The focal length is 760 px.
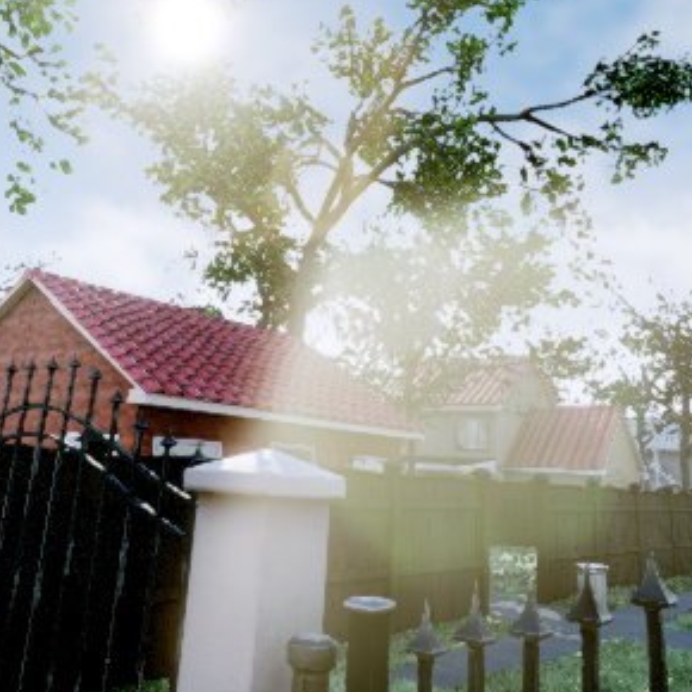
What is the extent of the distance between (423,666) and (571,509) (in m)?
17.1

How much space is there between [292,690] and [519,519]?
29.4 meters

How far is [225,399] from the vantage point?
17975 millimetres

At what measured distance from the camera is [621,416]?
41.0m

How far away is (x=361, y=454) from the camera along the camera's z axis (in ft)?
74.7

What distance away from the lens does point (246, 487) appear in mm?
2725

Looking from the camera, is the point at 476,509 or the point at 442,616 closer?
the point at 442,616

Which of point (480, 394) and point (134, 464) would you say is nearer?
point (134, 464)

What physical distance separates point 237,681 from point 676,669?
11041 mm

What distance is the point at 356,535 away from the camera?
12.2m

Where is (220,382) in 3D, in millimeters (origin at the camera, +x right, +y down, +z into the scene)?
(-3039, 775, 18919)

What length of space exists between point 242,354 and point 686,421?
28.5m

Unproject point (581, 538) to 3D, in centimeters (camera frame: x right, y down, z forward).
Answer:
(554, 436, 1886)

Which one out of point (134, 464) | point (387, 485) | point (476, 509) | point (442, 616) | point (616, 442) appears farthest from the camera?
point (616, 442)

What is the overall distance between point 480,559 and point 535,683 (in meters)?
13.4

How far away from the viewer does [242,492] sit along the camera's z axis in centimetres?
274

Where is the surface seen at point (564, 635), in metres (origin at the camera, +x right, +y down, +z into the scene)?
(3.73, 4.80, 13.91)

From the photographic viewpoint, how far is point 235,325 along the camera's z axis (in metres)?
25.0

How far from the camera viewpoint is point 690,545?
25.6 metres

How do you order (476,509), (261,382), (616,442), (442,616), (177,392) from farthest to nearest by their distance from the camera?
(616,442), (261,382), (177,392), (476,509), (442,616)

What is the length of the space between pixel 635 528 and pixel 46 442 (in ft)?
51.1

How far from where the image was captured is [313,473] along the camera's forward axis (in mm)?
2886
